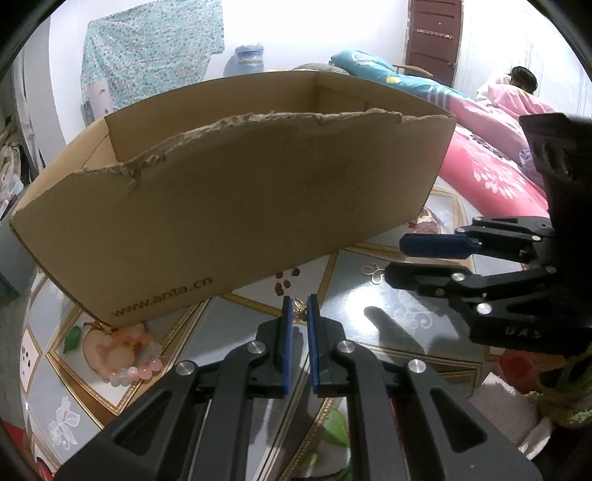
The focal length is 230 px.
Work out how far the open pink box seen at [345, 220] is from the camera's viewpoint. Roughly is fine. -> No open pink box in view, so I can't say.
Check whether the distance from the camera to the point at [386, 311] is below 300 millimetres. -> yes
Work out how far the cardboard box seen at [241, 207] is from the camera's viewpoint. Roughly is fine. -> ~105 millimetres
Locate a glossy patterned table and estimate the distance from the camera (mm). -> [370, 296], 152 millimetres
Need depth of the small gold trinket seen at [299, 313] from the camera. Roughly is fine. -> ~142 millimetres
